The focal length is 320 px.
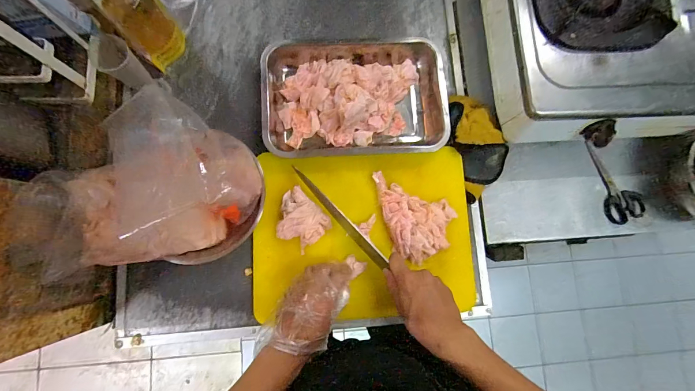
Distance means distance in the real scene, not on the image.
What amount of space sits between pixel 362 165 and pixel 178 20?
1.403 feet

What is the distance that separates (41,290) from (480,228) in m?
0.63

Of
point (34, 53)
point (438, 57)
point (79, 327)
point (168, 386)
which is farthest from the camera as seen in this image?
point (168, 386)

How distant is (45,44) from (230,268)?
37.1 centimetres

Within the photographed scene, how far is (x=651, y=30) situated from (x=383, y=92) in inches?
16.41

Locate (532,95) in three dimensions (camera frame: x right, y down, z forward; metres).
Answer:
(0.271, -0.147, 0.473)

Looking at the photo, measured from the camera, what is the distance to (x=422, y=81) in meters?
0.58

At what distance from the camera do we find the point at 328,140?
0.55m

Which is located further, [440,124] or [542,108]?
[440,124]

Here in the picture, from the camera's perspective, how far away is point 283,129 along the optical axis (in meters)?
0.56

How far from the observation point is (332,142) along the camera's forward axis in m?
0.55

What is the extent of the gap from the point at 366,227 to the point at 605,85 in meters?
0.42

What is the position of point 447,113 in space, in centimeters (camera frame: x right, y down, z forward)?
(16.5, -13.6, 53.6)

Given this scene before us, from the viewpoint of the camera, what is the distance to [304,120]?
0.55 metres

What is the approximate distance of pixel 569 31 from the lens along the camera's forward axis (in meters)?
0.49

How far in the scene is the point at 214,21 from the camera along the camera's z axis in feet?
1.96

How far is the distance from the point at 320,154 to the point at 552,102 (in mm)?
366

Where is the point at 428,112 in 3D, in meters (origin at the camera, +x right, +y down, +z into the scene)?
(0.143, -0.146, 0.568)

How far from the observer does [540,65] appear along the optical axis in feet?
1.58

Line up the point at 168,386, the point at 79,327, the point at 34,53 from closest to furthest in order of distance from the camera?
1. the point at 34,53
2. the point at 79,327
3. the point at 168,386

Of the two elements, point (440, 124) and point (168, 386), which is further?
point (168, 386)

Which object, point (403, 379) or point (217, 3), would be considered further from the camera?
point (217, 3)

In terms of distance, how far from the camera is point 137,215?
419 millimetres
